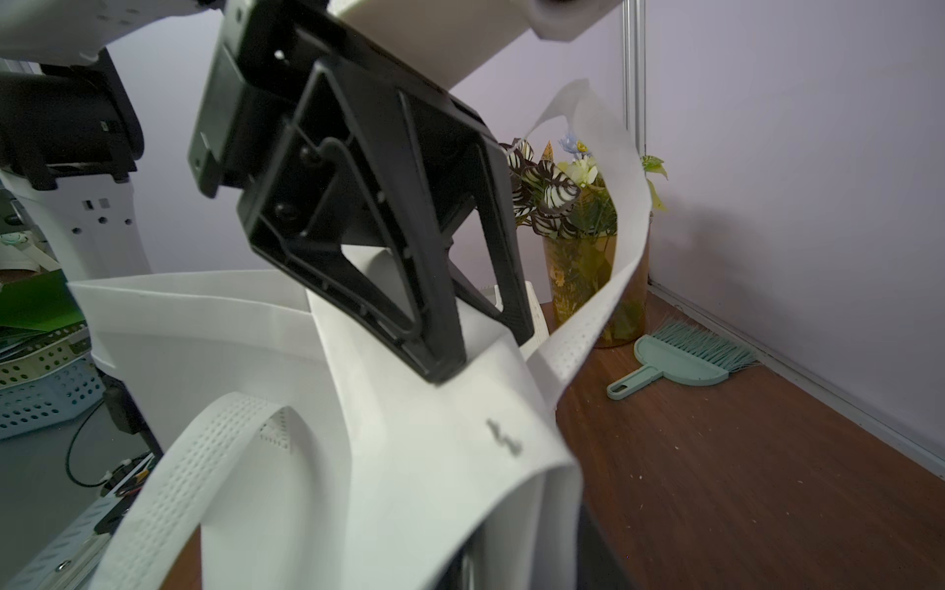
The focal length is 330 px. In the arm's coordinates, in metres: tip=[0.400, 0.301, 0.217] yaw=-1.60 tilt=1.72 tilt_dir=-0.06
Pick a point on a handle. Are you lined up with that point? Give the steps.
Handle: pixel (647, 373)
Where the gripper would land if lowered straight down: below the picture
Offset right in the picture ≈ 0.181 m
Offset up in the picture ≈ 0.311 m
Picture right, in the arm's axes = (cos(yaw), sin(yaw)) = (cos(-1.60), sin(-1.60)) = (-0.029, -1.000)
Picture up, in the arm's axes = (-sin(yaw), cos(yaw)) = (1.000, -0.029)
Move = offset right × picture right + offset up × picture up = 0.181 × (-0.029, -1.000) + 0.311 × (1.000, -0.029) = (0.306, -0.190) m
Target = tip + move = (0.400, 0.301) + (0.306, -0.190) = (0.706, 0.111) m
Length of the move = √(0.306² + (-0.190)²) = 0.360 m
Lined up (within 0.02 m)? 0.360 ≥ 0.02, so no
